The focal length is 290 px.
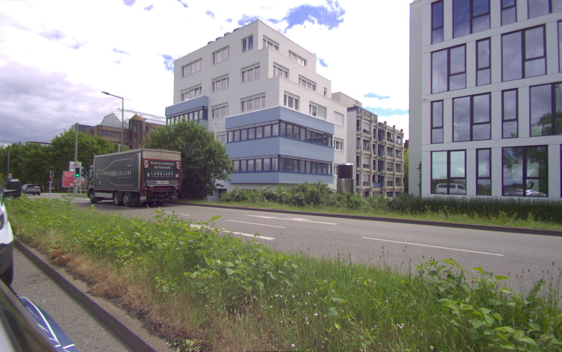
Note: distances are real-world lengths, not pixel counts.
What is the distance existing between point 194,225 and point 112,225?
12.1 ft

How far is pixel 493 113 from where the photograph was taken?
18.5m

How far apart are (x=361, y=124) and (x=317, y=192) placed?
136ft

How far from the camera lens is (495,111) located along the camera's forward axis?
18.5 m

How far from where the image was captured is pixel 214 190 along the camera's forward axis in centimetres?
2222

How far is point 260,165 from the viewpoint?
3400cm

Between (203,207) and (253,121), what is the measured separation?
17232 millimetres

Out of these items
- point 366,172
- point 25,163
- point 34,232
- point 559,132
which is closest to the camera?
point 34,232

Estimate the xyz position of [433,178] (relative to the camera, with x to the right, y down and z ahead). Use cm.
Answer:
(1125, 25, 2098)

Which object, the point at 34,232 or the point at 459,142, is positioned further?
the point at 459,142

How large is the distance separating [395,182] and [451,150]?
55.4m

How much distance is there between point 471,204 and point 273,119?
64.5 ft

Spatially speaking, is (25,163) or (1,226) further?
(25,163)

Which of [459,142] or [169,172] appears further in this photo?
[459,142]

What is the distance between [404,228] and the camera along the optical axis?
367 inches

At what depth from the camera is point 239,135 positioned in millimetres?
35005

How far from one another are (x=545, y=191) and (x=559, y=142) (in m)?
2.76

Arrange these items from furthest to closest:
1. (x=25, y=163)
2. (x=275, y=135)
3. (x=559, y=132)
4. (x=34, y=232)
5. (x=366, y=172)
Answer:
1. (x=25, y=163)
2. (x=366, y=172)
3. (x=275, y=135)
4. (x=559, y=132)
5. (x=34, y=232)

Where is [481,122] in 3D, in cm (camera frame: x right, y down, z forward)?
(1337, -334, 1901)

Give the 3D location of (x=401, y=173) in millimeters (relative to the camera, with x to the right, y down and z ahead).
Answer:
(33092, -460, 77404)

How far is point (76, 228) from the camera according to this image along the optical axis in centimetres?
667

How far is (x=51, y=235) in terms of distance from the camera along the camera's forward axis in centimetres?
628

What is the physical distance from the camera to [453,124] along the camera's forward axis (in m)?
20.2
